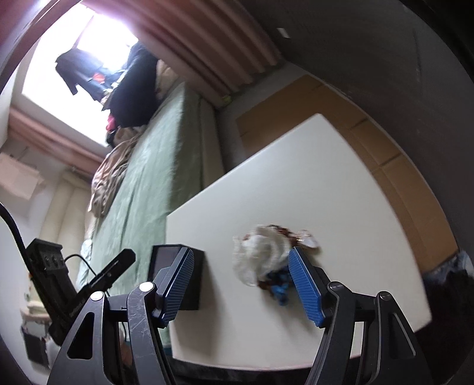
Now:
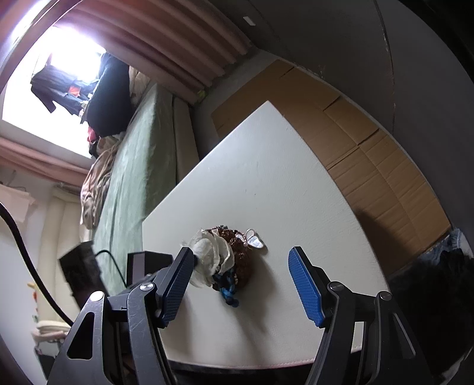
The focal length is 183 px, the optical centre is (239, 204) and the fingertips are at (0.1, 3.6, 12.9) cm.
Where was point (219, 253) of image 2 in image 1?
[276, 250]
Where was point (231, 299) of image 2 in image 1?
[284, 296]
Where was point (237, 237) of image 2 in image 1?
[291, 236]
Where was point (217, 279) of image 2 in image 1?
[271, 276]
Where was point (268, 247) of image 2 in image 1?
[322, 248]
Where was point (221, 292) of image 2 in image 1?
[270, 290]
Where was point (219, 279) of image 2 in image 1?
[273, 276]
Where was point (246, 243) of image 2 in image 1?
[300, 242]
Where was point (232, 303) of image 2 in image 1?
[283, 301]
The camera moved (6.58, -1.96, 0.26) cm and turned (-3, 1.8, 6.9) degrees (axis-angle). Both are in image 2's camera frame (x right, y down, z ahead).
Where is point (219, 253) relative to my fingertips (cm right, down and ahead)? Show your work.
In image 1: (276, 250)
Lens distortion: small
With the camera's turn undone = (276, 250) rotated by (3, -1.8, -6.9) degrees = (274, 235)
Shift in x = 274 - 219 = 55 px
Pixels from centre = 274 - 239 = 35 px
Depth = (focal length · move right - pixels from centre · move ahead) / shift = (183 · 6.58 - 35 · 0.26) / 55 = (1204.14 - 9.1) / 55 = 1195.04 / 55 = 21.7 cm
Right of the camera ≈ -2.4 cm
Down from the camera ≈ 6.0 cm
Offset = (right, down, depth) - fingertips = (-2.4, 6.0, 21.7) - (0.1, 3.6, 12.9) = (-2.5, 2.4, 8.8) cm
If I closed now, would that point be between the fingertips? no
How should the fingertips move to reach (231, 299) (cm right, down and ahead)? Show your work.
In image 1: (284, 296)
Lens distortion: too large to triangulate
Estimated depth ≈ 19.3 cm
Right of the camera ≈ -1.0 cm
Down from the camera ≈ 11.1 cm
Offset = (right, down, depth) - fingertips = (-1.0, 11.1, 19.3) - (0.1, 3.6, 12.9) = (-1.1, 7.5, 6.4) cm
If I closed now, would that point be between the fingertips? no
